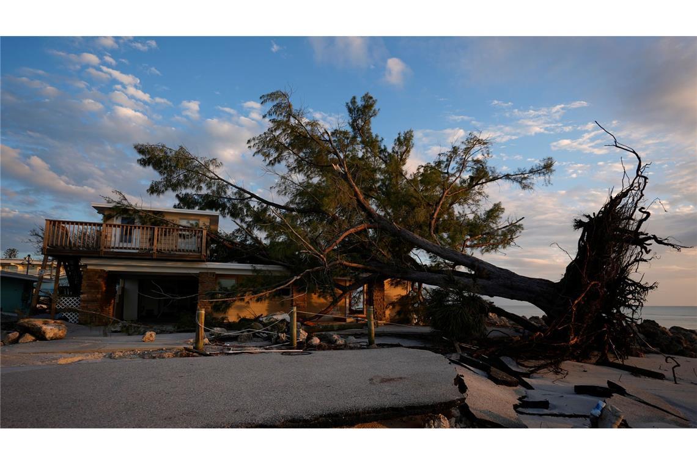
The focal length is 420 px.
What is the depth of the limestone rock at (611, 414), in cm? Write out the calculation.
Edges: (597, 419), (623, 419)
True size ≈ 29.7 cm
Size in the image = 623 − 597 = 26 px
Depth = focal length × true size / size in the image = 420 × 29.7 / 26 = 479.8 cm
